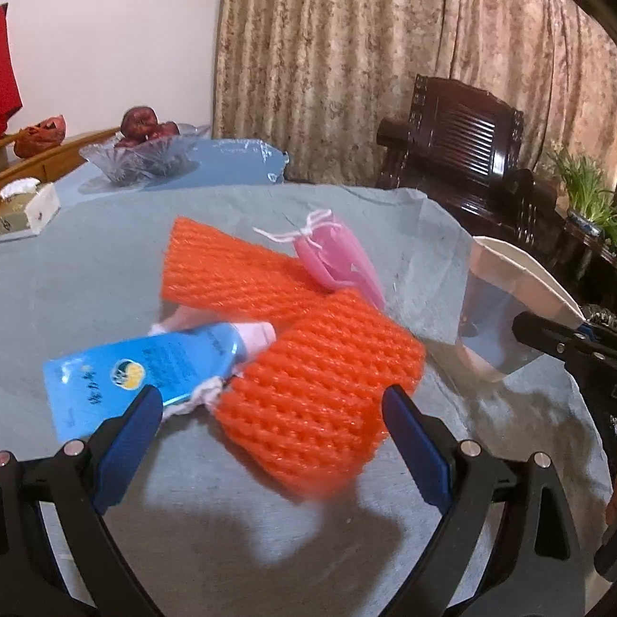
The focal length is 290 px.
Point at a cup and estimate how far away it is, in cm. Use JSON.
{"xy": [503, 294], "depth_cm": 13.2}
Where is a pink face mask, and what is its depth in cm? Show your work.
Position in the image: (337, 257)
Opposite edges: (313, 277), (351, 230)
Size in the image = sqrt((351 - 313)^2 + (277 - 230)^2) = 60 px
Actual size ≈ 4.2 cm
Depth = focal length * actual size / size in the image = 290 * 4.2 / 60 = 20.3 cm
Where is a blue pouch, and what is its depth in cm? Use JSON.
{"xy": [138, 370], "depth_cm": 13.9}
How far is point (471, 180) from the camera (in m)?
1.262
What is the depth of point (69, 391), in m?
0.117
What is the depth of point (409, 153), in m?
1.086
